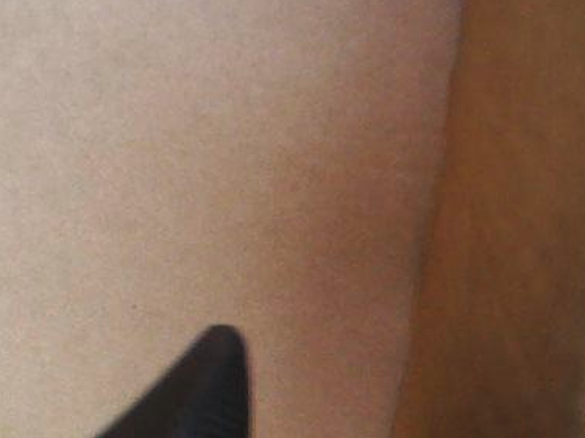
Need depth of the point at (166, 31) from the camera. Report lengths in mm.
155
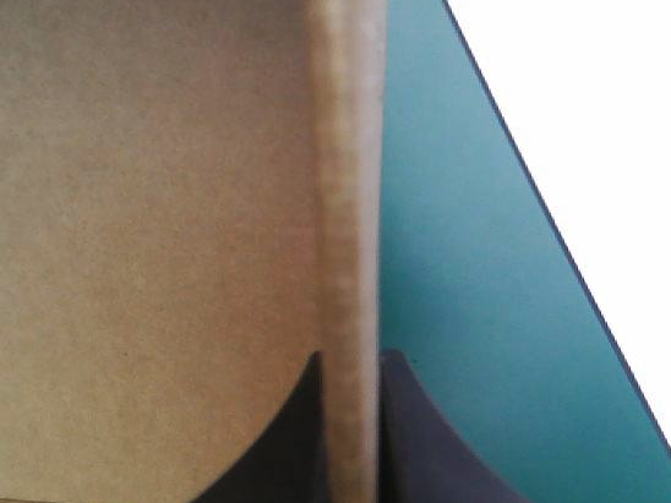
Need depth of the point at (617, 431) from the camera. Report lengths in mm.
256
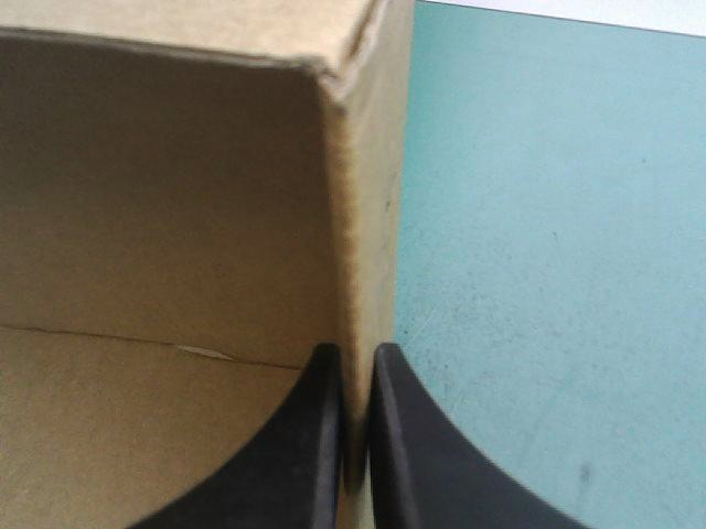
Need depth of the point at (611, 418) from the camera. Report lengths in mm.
296
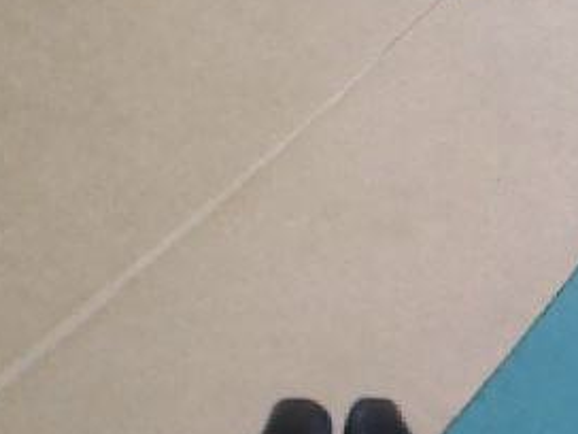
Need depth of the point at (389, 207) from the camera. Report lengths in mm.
332
